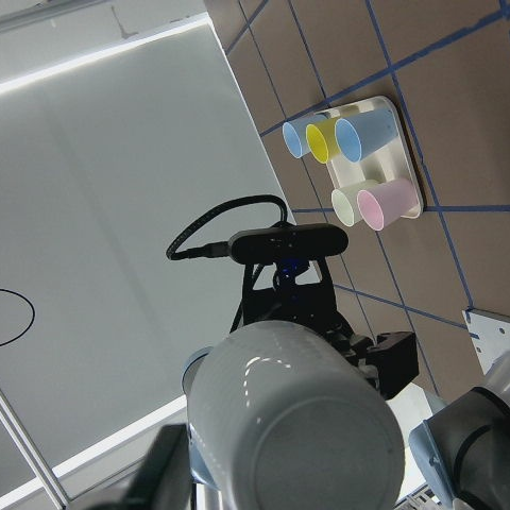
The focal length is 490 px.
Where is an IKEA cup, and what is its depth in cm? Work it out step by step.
Location: (366, 132)
Edge pixels: (338, 143), (396, 126)
Span in the image = sqrt((396 - 338)^2 + (143 - 126)^2) = 60 px
Real span: about 9.8 cm
Depth = focal length * real span / span in the image = 490 * 9.8 / 60 = 80.0 cm
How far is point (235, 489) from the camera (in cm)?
16.4
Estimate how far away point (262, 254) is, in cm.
34.5
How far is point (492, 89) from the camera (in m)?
0.606
